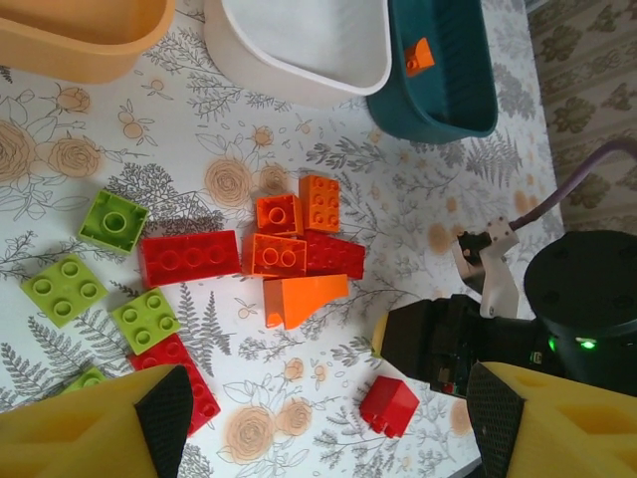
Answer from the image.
1. If a photographer sorted just the lime brick at pixel [65, 289] and the red lego at pixel [388, 407] into near and far layers, would the red lego at pixel [388, 407] go in the foreground or the background?
[A] the foreground
[B] the background
[B] the background
2. Assuming grippers parked at each side edge of the image and the closer one picks things up, will the right gripper pick up the lime brick at pixel [65, 289]?
[A] no
[B] yes
[A] no
3. To push the red lego at pixel [388, 407] away from the lime brick at pixel [65, 289], should I put my hand on the left or right side of the red lego at pixel [388, 407], as seen from the camera?
[A] right
[B] left
[B] left
4. Sweeping a ruler's edge bottom-to-top across the picture, which object does it meet first, the lime brick at pixel [65, 289] or the red lego at pixel [388, 407]?
[A] the red lego
[B] the lime brick
[A] the red lego
5. If a wipe transition reveals the image starting from the left edge, is the gripper revealed after or before the red lego at pixel [388, 407]?
[A] before
[B] after
[A] before
